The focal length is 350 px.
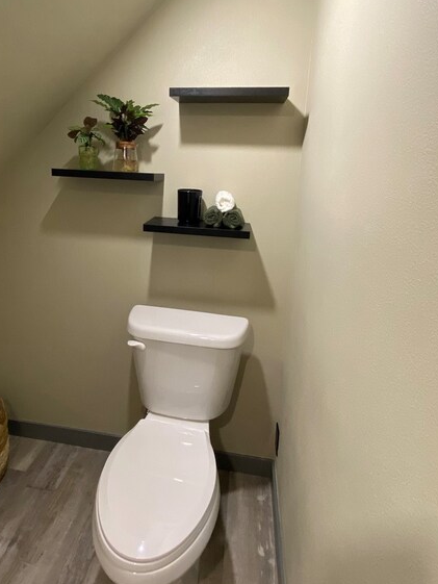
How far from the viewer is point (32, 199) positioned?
143 cm

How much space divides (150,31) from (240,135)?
53 centimetres

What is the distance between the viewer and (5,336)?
5.54 ft

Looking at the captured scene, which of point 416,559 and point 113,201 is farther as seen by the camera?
point 113,201

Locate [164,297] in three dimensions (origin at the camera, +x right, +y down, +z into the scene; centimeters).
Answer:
(-24, 1, 154)

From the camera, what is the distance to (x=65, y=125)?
4.32ft

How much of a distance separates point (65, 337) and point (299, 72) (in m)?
1.52

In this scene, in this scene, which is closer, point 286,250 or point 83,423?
point 286,250

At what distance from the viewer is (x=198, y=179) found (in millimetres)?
1367

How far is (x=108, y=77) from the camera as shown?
125 centimetres

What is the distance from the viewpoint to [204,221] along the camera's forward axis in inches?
53.0

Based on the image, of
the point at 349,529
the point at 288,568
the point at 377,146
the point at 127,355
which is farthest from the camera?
the point at 127,355

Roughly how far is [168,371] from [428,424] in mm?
1056

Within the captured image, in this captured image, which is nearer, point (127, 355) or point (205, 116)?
point (205, 116)

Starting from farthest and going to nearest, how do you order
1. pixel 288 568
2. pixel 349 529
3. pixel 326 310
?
pixel 288 568 → pixel 326 310 → pixel 349 529

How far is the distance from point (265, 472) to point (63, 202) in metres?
1.53

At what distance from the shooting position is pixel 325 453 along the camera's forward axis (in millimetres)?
859

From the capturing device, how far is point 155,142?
4.35ft

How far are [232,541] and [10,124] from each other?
1.81 metres

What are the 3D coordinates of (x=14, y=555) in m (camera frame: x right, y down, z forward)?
(-0.76, 0.94, 1.38)

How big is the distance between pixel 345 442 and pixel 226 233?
78 cm

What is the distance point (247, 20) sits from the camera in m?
1.16

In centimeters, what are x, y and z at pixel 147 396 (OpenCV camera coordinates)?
(-30, 40, 146)
